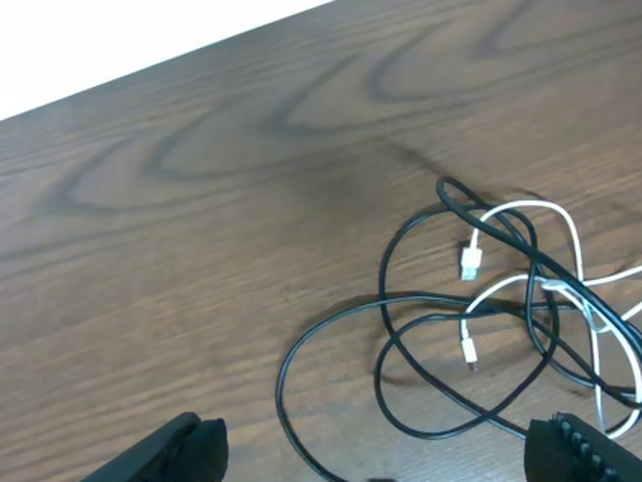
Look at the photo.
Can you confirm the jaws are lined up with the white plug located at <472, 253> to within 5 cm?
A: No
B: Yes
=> A
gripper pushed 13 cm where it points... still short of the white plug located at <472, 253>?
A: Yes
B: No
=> A
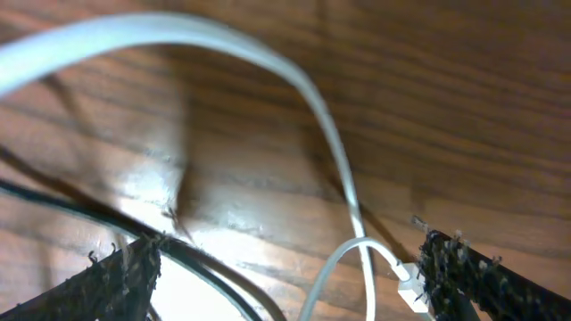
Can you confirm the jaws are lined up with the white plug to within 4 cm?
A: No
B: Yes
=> A
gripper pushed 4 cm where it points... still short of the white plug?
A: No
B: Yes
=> A
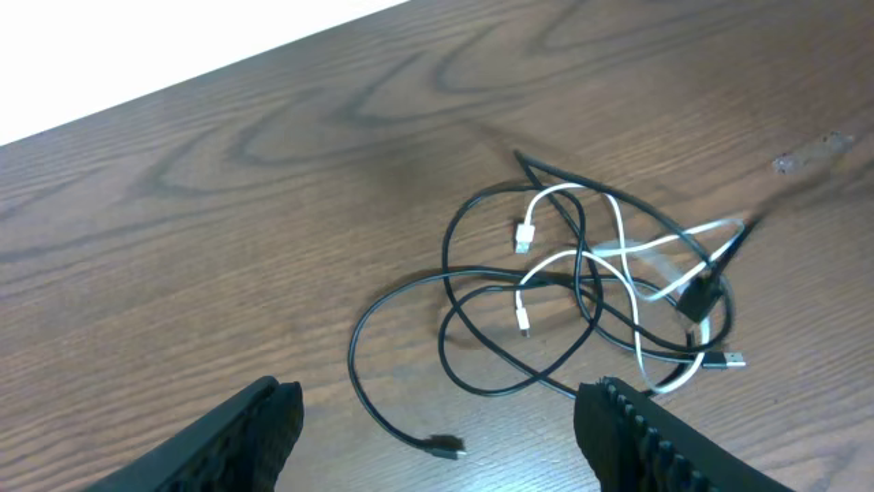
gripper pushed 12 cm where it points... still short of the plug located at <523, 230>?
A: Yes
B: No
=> A
